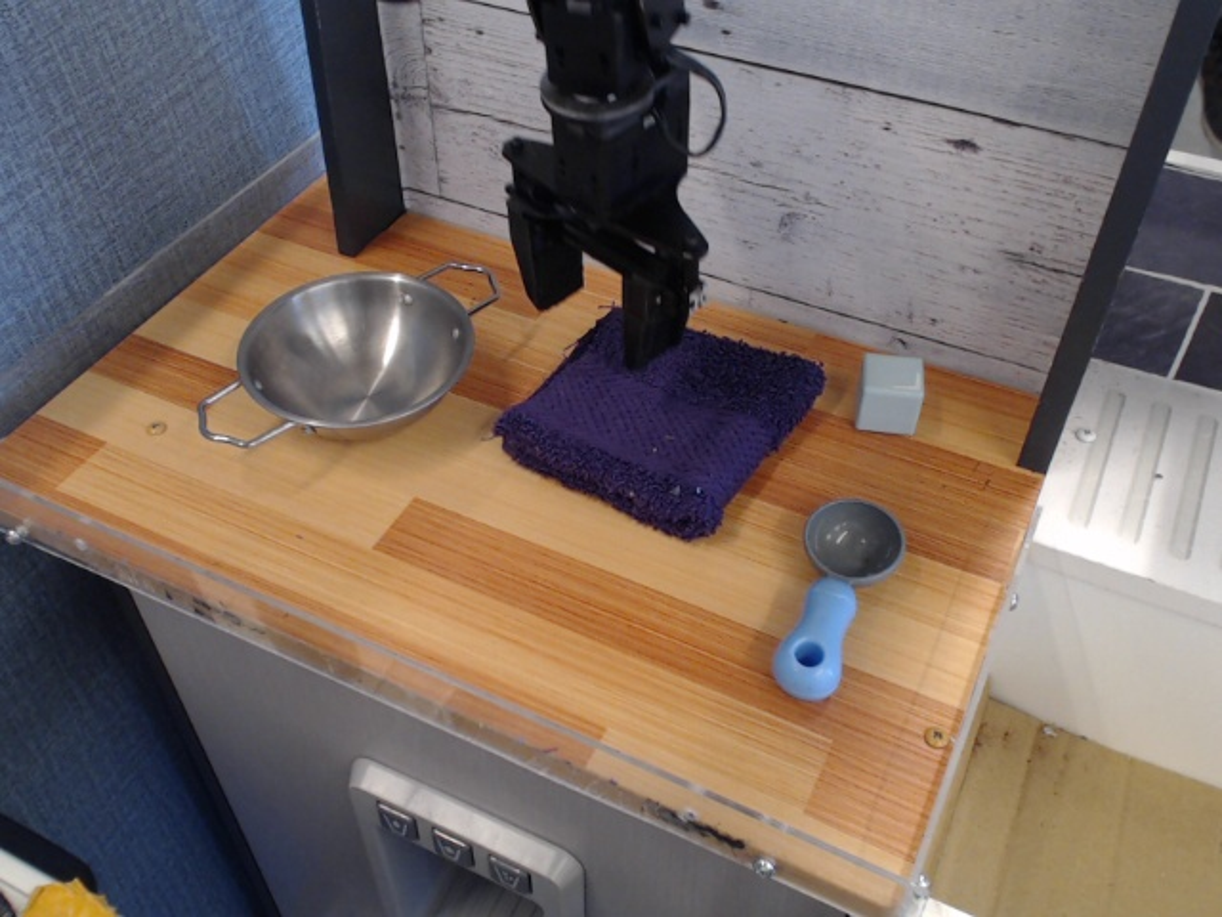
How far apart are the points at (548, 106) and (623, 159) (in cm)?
3.3
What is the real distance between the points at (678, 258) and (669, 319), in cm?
3.9
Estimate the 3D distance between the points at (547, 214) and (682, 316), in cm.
6.8
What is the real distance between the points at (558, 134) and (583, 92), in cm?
2.5
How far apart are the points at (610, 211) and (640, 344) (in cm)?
5.4
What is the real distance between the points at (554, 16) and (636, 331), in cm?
11.9
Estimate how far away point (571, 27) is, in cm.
37.7
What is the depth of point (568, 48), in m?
0.384
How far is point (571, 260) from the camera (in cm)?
48.9
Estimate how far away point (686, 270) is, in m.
0.419
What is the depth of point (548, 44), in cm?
38.5
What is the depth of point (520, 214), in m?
0.458
